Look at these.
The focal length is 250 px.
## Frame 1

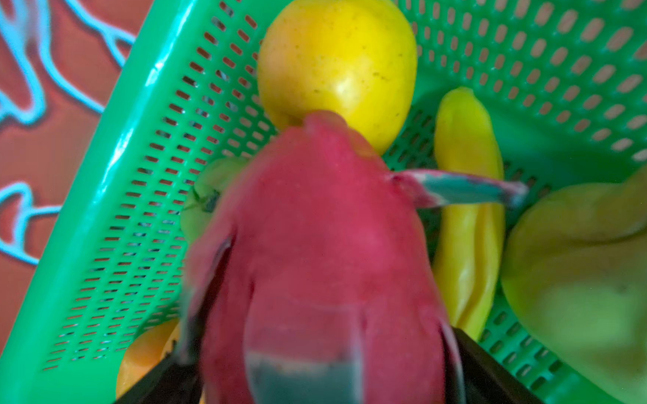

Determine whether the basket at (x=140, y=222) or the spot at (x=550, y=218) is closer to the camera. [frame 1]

spot at (x=550, y=218)

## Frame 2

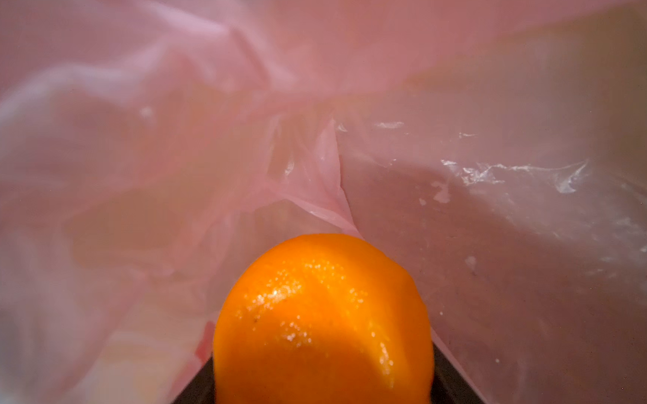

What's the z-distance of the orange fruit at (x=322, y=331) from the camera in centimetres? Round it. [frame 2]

6

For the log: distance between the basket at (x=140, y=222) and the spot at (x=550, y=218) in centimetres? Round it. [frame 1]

20

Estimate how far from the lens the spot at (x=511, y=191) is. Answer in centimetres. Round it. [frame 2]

15

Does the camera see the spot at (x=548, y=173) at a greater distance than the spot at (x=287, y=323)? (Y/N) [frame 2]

Y

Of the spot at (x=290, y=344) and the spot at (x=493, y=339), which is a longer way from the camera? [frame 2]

spot at (x=493, y=339)

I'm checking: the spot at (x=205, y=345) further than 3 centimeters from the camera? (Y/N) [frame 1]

Y

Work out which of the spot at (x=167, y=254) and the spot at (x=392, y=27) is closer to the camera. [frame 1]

spot at (x=392, y=27)

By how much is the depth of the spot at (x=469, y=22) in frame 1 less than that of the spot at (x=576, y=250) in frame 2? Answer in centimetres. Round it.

3

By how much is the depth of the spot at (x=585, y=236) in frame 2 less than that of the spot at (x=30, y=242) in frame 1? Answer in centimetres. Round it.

7

